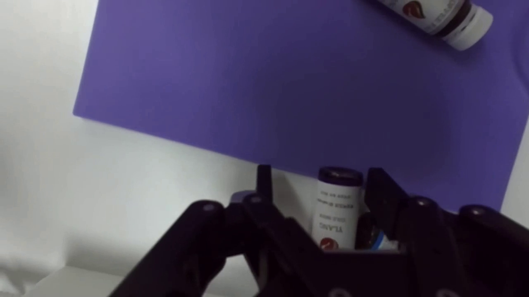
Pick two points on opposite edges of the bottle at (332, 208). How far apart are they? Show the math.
Real span ≈ 2.3 cm
Edges: (314, 206), (358, 212)
Apparent span = √((358 - 314)² + (212 - 206)²) = 44 px
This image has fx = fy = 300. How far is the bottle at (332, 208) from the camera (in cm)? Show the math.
Distance from the camera = focal length · real span / apparent span = 300 · 2.3 / 44 = 15.7 cm
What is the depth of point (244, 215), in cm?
11.9
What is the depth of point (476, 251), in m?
0.115
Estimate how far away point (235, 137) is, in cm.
17.5
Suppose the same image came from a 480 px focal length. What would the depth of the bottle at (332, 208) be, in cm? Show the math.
Distance from the camera = focal length · real span / apparent span = 480 · 2.3 / 44 = 25.1 cm
